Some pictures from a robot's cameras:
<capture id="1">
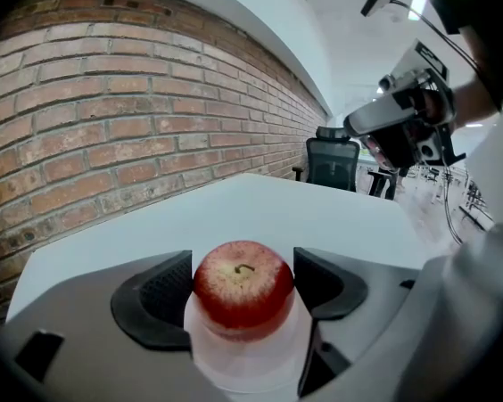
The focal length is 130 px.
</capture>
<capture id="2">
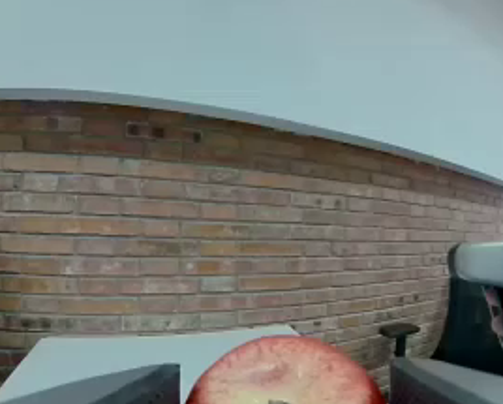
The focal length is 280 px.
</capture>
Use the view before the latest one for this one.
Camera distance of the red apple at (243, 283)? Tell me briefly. The depth is 8.7 cm.
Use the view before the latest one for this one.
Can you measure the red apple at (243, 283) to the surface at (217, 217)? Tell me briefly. Somewhere around 20.9 cm.
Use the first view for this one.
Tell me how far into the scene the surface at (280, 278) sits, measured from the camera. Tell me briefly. It's about 9.4 cm away.
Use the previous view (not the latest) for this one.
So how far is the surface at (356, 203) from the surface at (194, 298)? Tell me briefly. It comes to 39.8 cm.
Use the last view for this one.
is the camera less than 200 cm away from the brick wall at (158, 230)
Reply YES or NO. YES
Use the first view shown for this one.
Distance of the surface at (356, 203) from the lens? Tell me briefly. It's about 31.2 cm away.
